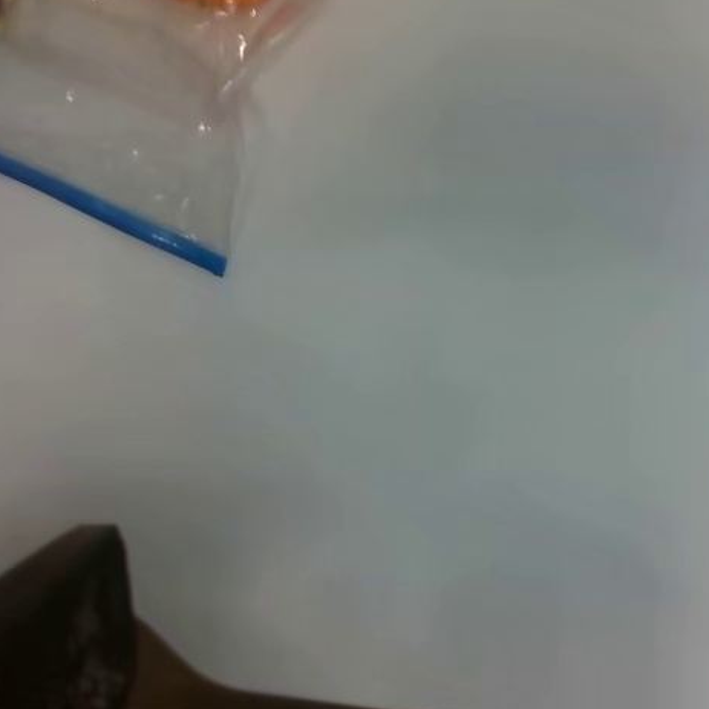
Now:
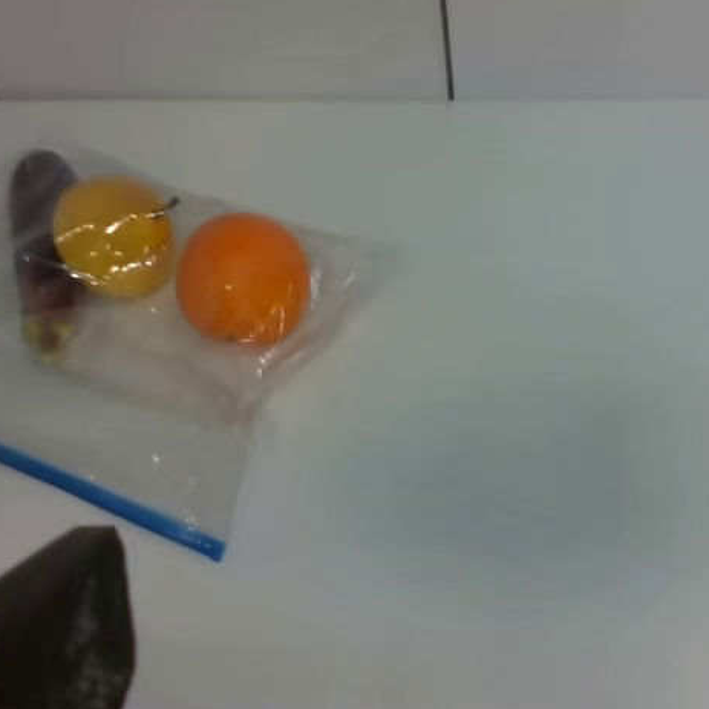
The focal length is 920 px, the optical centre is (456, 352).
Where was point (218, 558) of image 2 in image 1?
[219, 273]
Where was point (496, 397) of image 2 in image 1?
[523, 82]
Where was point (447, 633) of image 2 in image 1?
[467, 361]
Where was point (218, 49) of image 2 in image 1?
out of view
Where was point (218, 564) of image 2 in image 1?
[218, 282]
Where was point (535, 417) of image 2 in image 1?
[567, 109]
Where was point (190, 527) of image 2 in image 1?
[184, 239]
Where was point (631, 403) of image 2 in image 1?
[682, 90]
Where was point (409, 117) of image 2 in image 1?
out of view
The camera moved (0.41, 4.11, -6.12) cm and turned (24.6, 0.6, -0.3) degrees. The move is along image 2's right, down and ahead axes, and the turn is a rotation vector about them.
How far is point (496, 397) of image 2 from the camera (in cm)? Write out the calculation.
Same point in image 1: (523, 82)
Lens distortion: small
With the camera's turn undone = (523, 82) rotated by (-24.6, -0.6, 0.3) degrees = (512, 486)
Shift in y = 486 - 397 = 89 px
Pixels from centre = 486 - 352 = 134 px
Depth = (focal length × move down - pixels from centre × move ahead) / shift = (920 × 4.11 - 134 × (-6.12)) / 89 = (3781.2 - (-820.08)) / 89 = 4601.28 / 89 = 51.7 cm
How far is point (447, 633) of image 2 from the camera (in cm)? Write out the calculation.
Same point in image 1: (467, 361)
Lens distortion: small
With the camera's turn undone = (467, 361) rotated by (-24.6, -0.6, 0.3) degrees = (457, 784)
Shift in y = 784 - 633 = 151 px
Pixels from centre = 784 - 352 = 432 px
Depth = (focal length × move down - pixels from centre × move ahead) / shift = (920 × 4.11 - 432 × (-6.12)) / 151 = (3781.2 - (-2643.84)) / 151 = 6425.04 / 151 = 42.5 cm
